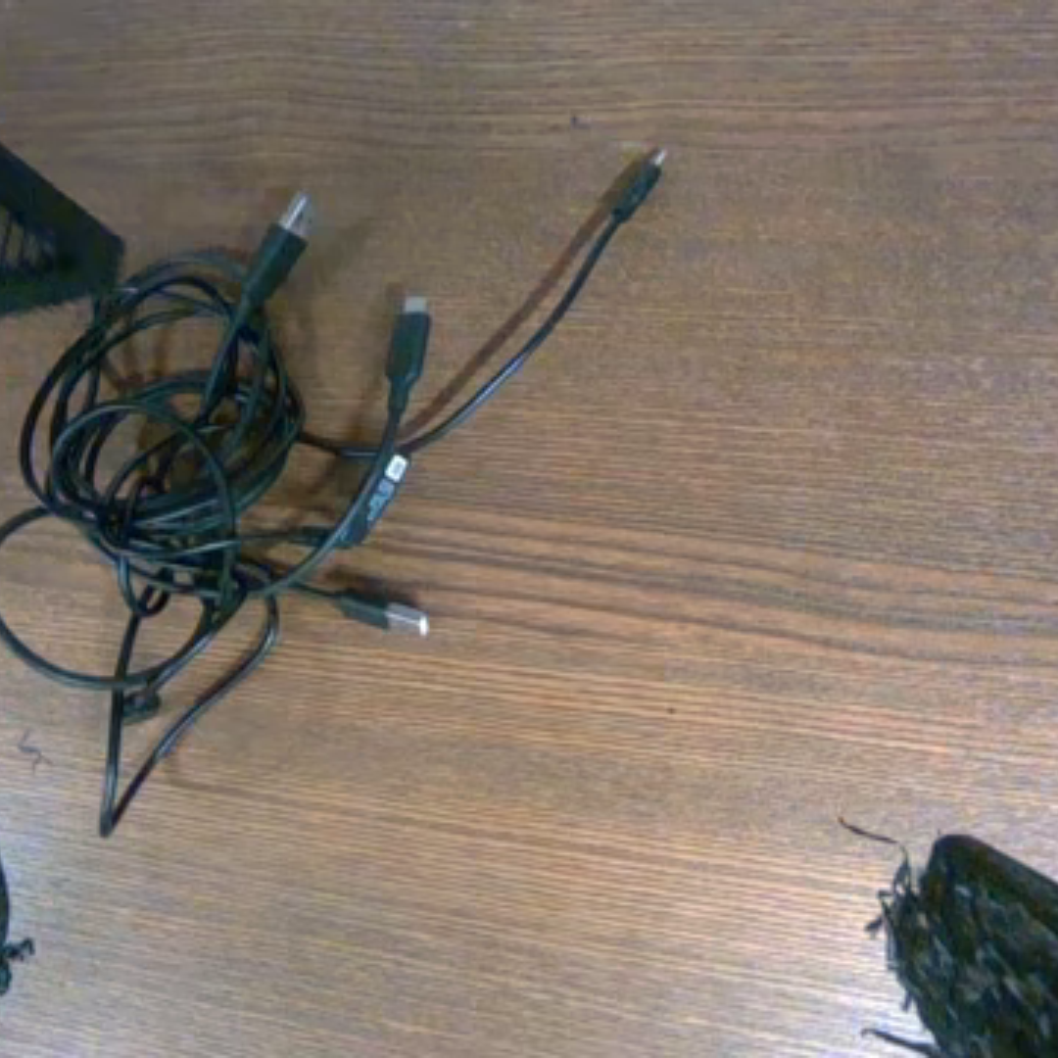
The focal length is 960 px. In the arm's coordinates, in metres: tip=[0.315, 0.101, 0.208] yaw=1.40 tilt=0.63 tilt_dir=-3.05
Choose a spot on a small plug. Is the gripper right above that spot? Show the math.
Small plug: at (648, 174)
Going straight down, the gripper lands at: (596, 755)
Gap right in the image ≈ 0.022 m
Gap up in the image ≈ 0.197 m
Image right, in the arm's axes = (cos(yaw), sin(yaw)) = (cos(1.40), sin(1.40)) = (0.170, 0.985)
Image up, in the arm's axes = (-sin(yaw), cos(yaw)) = (-0.985, 0.170)
Move = gap right × image right + gap up × image up = 0.022 × (0.170, 0.985) + 0.197 × (-0.985, 0.170) = (-0.190, 0.055) m
Goal = tip + move = (0.315, 0.101) + (-0.190, 0.055) = (0.125, 0.156) m
Distance to move = √((-0.190)² + 0.055²) = 0.198 m
Lined up (within 0.02 m)? 0.198 ≥ 0.02, so no
